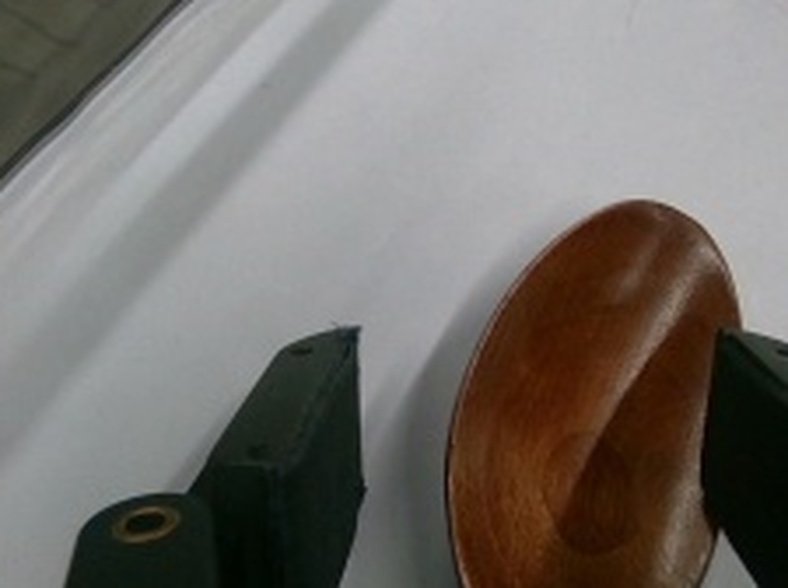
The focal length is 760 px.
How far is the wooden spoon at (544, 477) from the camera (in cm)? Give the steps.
Physical size ≈ 3.1 cm
Edges: (450, 468), (701, 492)
Apparent size = √((701 - 450)² + (492 - 468)²) = 252 px
Depth = focal length · physical size / apparent size = 760 · 3.1 / 252 = 9.3 cm
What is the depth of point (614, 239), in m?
0.103
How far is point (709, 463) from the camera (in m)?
0.091
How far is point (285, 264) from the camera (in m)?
0.125
